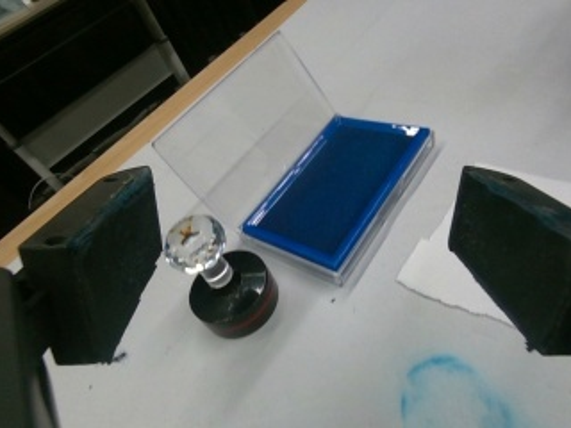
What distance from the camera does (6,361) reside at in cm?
4.9

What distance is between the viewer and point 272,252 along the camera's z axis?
10.75 inches

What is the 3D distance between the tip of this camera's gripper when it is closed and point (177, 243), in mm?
120

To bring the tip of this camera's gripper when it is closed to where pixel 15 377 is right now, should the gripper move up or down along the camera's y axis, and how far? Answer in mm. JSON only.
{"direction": "down", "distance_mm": 25}

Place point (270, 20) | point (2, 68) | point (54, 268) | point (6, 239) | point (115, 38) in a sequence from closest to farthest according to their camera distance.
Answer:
point (54, 268) < point (6, 239) < point (270, 20) < point (2, 68) < point (115, 38)

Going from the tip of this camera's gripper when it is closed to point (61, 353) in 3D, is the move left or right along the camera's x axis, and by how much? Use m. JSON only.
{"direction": "left", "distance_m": 0.047}

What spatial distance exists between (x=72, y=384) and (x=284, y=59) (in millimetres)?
276

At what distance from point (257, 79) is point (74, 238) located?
0.805 feet

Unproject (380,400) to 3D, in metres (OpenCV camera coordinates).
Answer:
(0.046, 0.091, 0.187)

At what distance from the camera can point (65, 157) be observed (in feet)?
5.139

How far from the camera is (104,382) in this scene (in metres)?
0.245

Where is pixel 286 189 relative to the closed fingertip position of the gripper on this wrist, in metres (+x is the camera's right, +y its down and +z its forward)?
(-0.004, -0.013, 0.182)

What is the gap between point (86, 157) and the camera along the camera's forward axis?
75.00 inches

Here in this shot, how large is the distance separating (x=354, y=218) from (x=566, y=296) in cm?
18.1

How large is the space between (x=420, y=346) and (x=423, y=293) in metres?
0.031

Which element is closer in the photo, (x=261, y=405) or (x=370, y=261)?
(x=261, y=405)

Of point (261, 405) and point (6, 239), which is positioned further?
point (6, 239)

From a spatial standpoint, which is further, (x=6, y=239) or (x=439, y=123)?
(x=6, y=239)

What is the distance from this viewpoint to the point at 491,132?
11.03 inches

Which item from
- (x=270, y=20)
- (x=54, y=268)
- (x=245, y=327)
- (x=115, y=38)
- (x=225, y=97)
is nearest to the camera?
(x=54, y=268)

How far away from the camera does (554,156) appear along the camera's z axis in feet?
0.816

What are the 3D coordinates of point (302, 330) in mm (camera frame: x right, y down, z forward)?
(10, 68, 225)

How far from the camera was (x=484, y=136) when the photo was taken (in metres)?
0.280

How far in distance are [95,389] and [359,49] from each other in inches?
15.89

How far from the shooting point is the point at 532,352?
179 millimetres

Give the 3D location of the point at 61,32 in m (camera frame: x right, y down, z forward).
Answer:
(-0.831, -0.673, 1.428)

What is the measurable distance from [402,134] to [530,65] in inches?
5.27
